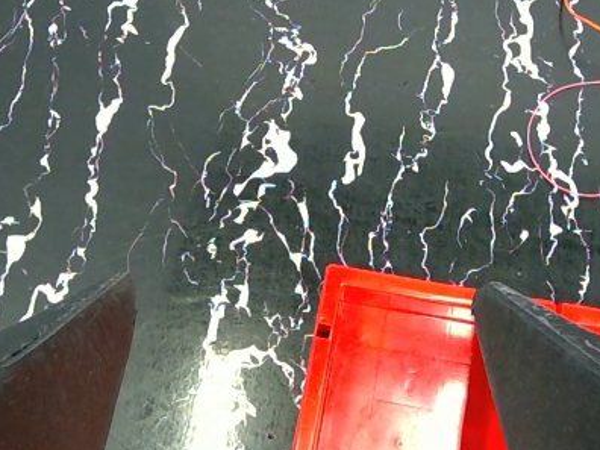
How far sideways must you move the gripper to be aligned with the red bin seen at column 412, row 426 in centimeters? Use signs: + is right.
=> +6.1
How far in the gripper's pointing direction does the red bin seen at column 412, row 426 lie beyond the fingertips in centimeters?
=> 5.5
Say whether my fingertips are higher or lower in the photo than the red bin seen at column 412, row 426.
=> higher
